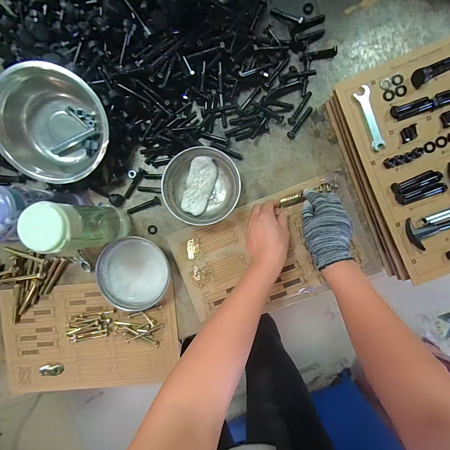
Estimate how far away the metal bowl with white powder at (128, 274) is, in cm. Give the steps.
Edges: (132, 236), (132, 312)
True size across the view ≈ 15.6 cm
Size in pixels = 312 − 236 = 76 px
Focal length ≈ 240 px
Distance = focal length × true size / size in pixels = 240 × 15.6 / 76 = 49.3 cm
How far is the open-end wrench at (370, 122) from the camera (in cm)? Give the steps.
Edges: (360, 86), (383, 149)
True size across the view ≈ 11.7 cm
Size in pixels = √((383 − 360)² + (149 − 86)²) = 67 px
Distance = focal length × true size / size in pixels = 240 × 11.7 / 67 = 41.9 cm
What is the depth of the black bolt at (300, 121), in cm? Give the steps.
Edges: (312, 108), (288, 138)
True size across the view ≈ 7.8 cm
Size in pixels = √((312 − 288)² + (138 − 108)²) = 38 px
Distance = focal length × true size / size in pixels = 240 × 7.8 / 38 = 49.3 cm
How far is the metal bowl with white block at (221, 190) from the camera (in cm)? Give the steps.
Edges: (160, 185), (241, 185)
True size across the view ≈ 16.0 cm
Size in pixels = 241 − 160 = 81 px
Distance = focal length × true size / size in pixels = 240 × 16.0 / 81 = 47.4 cm
